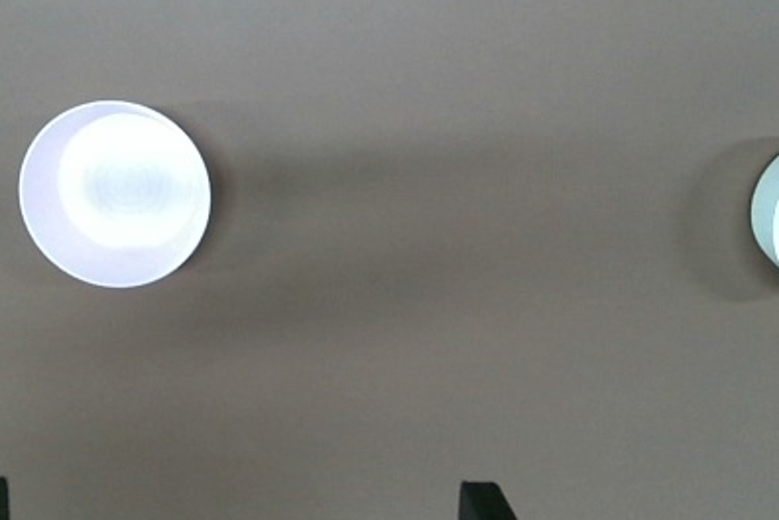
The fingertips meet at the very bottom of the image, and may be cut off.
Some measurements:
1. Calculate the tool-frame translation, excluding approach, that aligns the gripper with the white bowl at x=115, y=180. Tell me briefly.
Go 10.4 cm left and 5.0 cm up.
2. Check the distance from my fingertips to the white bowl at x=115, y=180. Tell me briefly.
Around 37.1 cm, I'd say.
